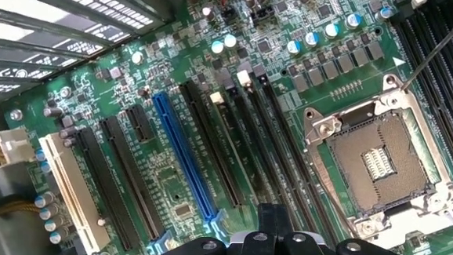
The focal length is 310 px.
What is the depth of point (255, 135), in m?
0.205
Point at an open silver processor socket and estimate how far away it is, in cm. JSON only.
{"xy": [378, 167], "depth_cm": 20.3}
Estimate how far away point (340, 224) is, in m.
0.205
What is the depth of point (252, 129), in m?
0.205
